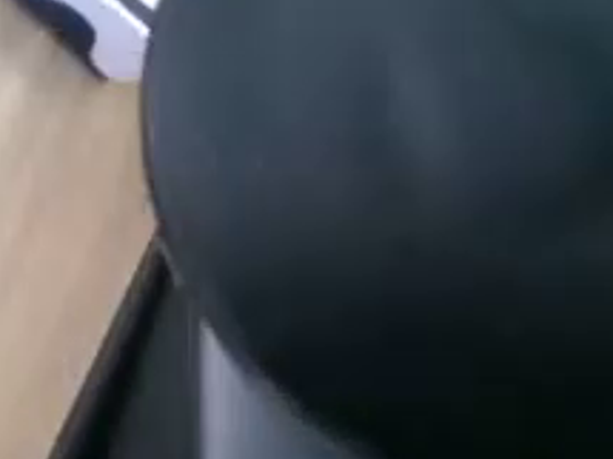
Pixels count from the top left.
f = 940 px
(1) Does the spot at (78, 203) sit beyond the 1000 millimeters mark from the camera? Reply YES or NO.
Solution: NO
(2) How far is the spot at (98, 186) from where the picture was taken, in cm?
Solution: 53.0 centimeters
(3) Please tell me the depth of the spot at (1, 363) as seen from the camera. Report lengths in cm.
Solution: 48.0 centimeters
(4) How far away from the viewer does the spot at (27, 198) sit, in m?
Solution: 0.492 meters
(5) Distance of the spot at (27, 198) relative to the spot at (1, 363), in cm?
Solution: 8.8 centimeters
